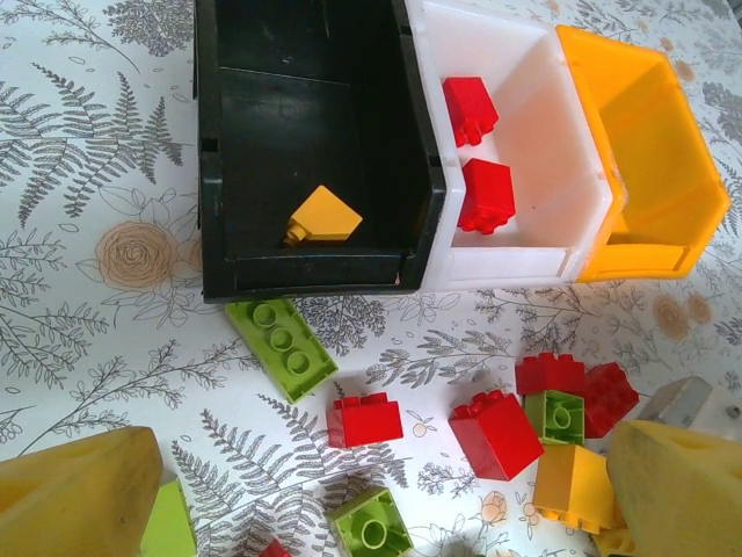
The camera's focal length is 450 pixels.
For the red lego at (x=493, y=429) to come early in a sideways sweep across the picture, which side should the sweep start on, right or left? Answer: Right
If the green brick at (x=271, y=327) started tipping sideways toward the red lego at (x=493, y=429), which side of the green brick at (x=271, y=327), right or left as the camera sees it, would need a brace? Answer: Right
Which way should the gripper move sideways to back away from the green brick at (x=271, y=327), left or right, from the camera's view? Answer: Right
